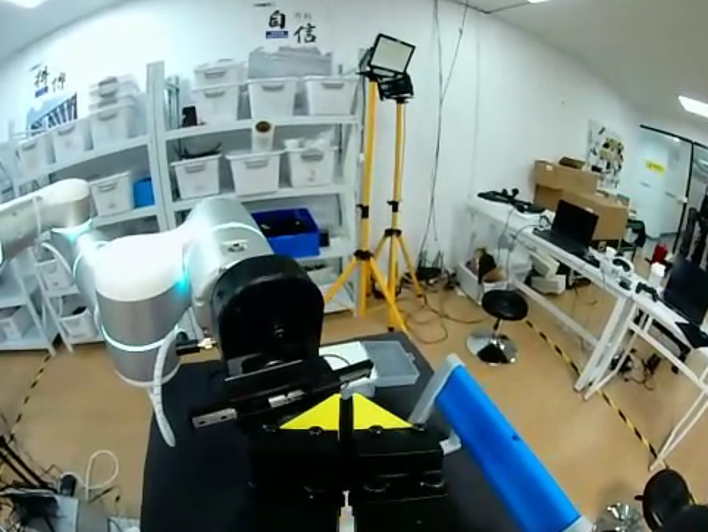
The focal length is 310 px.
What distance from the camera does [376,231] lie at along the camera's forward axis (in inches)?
100.49

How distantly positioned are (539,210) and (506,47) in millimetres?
1721

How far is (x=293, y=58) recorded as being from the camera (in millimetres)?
1828

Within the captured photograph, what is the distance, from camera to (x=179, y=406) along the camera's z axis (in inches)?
22.95

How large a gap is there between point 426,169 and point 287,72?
1.367m

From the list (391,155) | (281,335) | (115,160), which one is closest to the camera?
(281,335)

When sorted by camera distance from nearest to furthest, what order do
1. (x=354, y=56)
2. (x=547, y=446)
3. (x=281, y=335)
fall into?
(x=281, y=335) → (x=547, y=446) → (x=354, y=56)

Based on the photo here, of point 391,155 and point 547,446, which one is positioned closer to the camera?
point 547,446

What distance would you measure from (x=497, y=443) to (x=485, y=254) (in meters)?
1.740

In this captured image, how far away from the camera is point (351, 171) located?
2.094 metres

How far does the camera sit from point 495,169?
8.873ft

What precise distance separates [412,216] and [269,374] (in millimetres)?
2560

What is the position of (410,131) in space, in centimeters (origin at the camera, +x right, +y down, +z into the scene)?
(45.5, -108.7, 231.3)

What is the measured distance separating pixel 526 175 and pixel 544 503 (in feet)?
10.929

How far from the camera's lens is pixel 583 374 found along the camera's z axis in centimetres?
144.4

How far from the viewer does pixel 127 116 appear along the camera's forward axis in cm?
130.5

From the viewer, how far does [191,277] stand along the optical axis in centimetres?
26.7

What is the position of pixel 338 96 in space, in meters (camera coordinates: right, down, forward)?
(-0.084, -0.969, 1.581)

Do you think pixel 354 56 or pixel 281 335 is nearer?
pixel 281 335

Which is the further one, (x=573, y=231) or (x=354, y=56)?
(x=354, y=56)

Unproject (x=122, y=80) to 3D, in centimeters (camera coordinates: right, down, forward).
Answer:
(-132.4, -111.2, 117.4)

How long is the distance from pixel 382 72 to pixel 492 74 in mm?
1597

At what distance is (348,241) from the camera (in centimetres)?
209.5
